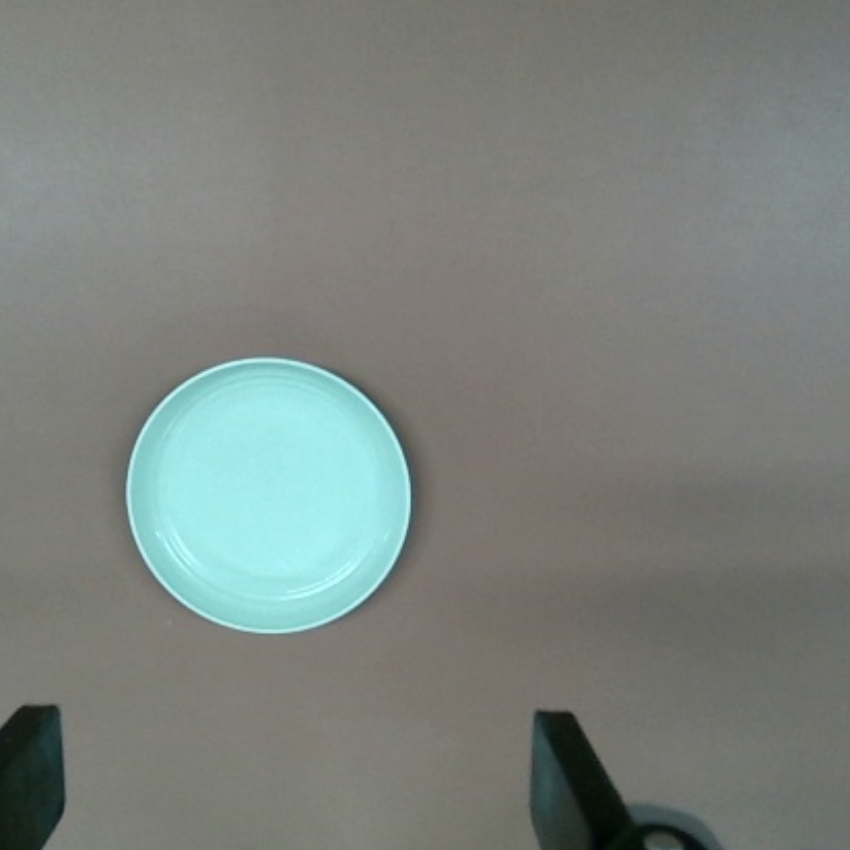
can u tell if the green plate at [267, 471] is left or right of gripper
Left
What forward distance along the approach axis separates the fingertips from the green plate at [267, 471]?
41.4 cm
